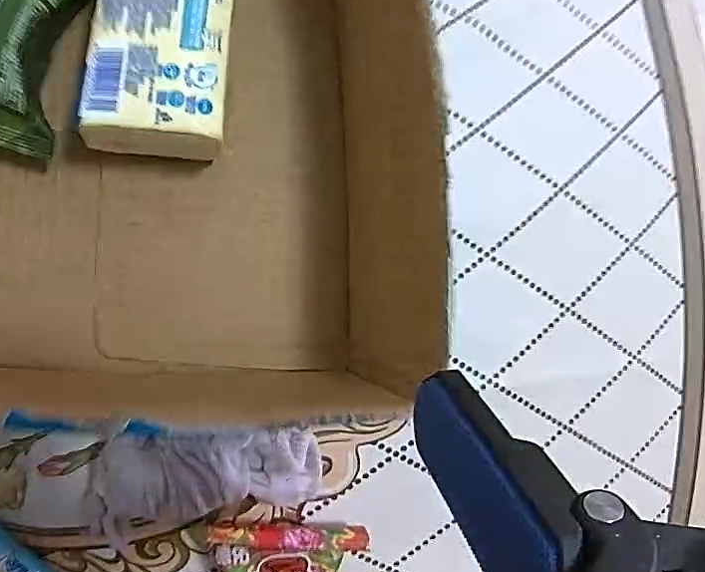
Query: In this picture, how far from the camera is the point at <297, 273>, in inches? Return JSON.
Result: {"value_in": 11.9}
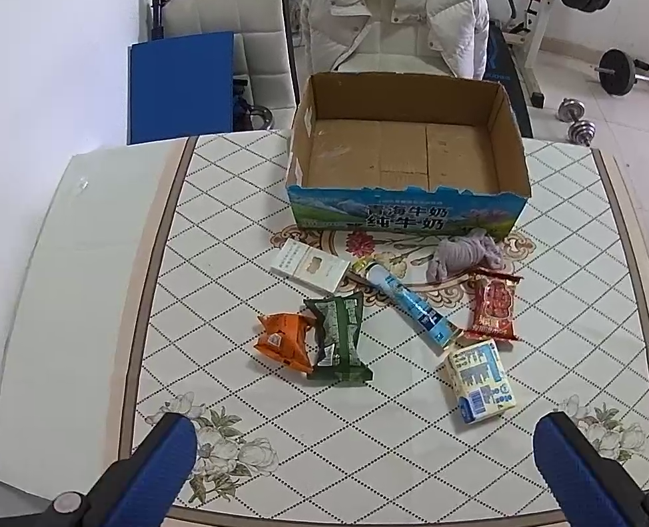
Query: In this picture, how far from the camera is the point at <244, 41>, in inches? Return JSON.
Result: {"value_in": 41.7}
